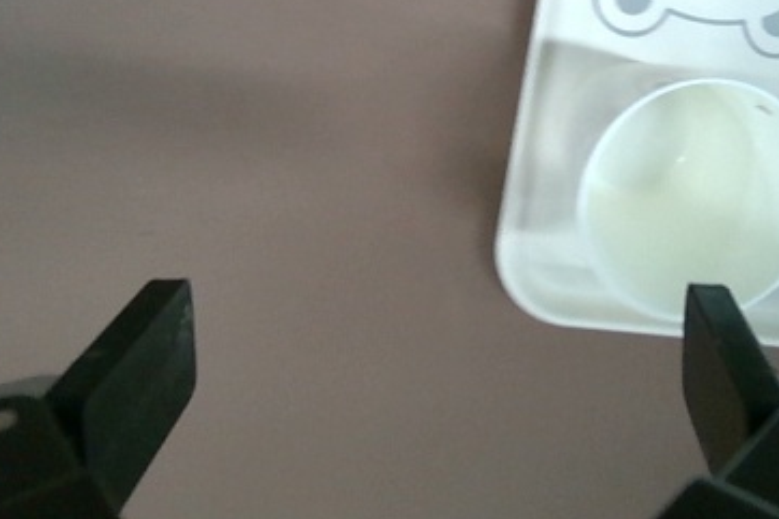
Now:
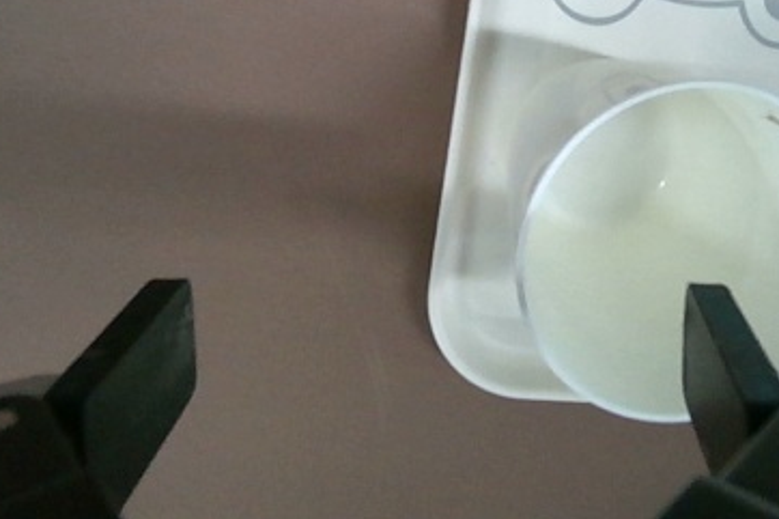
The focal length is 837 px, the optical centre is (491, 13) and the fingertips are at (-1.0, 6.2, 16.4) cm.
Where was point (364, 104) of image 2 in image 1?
[450, 94]
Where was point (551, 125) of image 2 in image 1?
[596, 113]
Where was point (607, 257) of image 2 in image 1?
[636, 217]
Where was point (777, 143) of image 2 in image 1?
[766, 126]
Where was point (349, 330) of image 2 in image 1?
[433, 272]
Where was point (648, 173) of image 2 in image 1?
[669, 151]
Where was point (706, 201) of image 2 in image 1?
[712, 174]
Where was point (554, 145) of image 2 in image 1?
[598, 128]
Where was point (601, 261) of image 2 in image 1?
[631, 221]
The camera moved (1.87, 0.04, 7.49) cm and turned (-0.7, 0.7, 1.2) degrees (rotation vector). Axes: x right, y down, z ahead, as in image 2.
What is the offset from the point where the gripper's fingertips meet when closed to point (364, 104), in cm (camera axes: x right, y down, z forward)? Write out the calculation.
In image 1: (450, 94)
Lens distortion: small
Corrected for the turn = (450, 94) rotated by (0.7, -0.7, -1.2) degrees = (441, 85)
Parallax in x = 441 - 364 = 77 px
Pixels from centre = 441 - 491 = -50 px
Depth = (focal length * move right - pixels from centre * move ahead) / parallax = (837 * 1.87 - (-50) * 7.49) / 77 = (1565.19 - (-374.5)) / 77 = 1939.69 / 77 = 25.2 cm
Right of the camera = (x - centre x) * depth / focal length = (364 - 491) * 25.2 / 837 = -3.8 cm
Down from the camera = (y - centre y) * depth / focal length = (104 - 13) * 25.2 / 837 = 2.7 cm
Offset = (right, down, depth) - fingertips = (-3.8, 2.7, 25.2) - (-1.0, 6.2, 16.4) = (-2.8, -3.5, 8.8) cm
Between the fingers? no
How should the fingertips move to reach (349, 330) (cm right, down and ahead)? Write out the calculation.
In image 1: (433, 272)
Lens distortion: small
Corrected for the turn = (433, 272) rotated by (0.7, -0.7, -1.2) degrees = (428, 262)
Parallax in x = 428 - 349 = 79 px
Pixels from centre = 428 - 491 = -63 px
Depth = (focal length * move right - pixels from centre * move ahead) / parallax = (837 * 1.87 - (-63) * 7.49) / 79 = (1565.19 - (-471.87)) / 79 = 2037.06 / 79 = 25.8 cm
Right of the camera = (x - centre x) * depth / focal length = (349 - 491) * 25.8 / 837 = -4.4 cm
Down from the camera = (y - centre y) * depth / focal length = (330 - 13) * 25.8 / 837 = 9.8 cm
Offset = (right, down, depth) - fingertips = (-4.4, 9.8, 25.8) - (-1.0, 6.2, 16.4) = (-3.4, 3.6, 9.4) cm
Between the fingers? no
